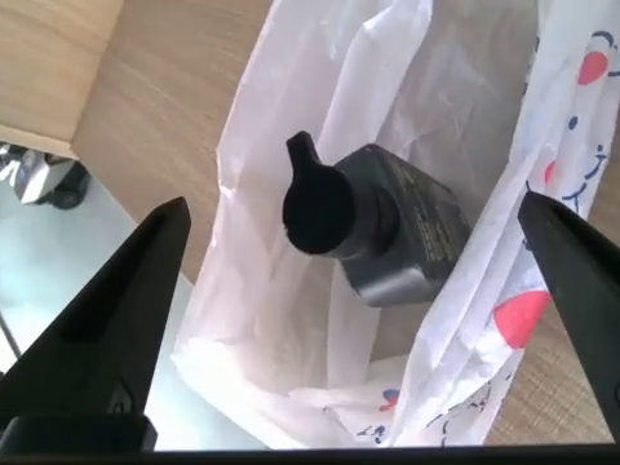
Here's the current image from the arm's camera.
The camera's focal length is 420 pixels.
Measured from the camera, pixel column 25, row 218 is 213.5 centimeters away.
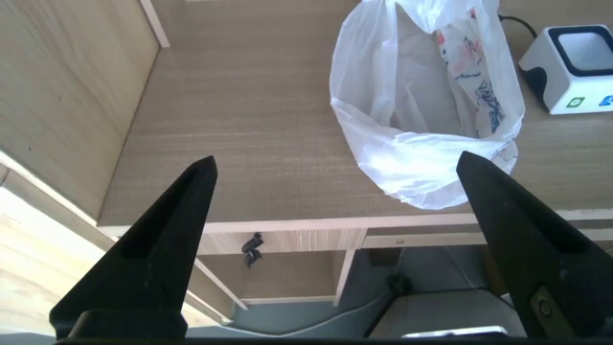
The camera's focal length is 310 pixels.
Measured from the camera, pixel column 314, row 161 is 39.2 centimeters away.
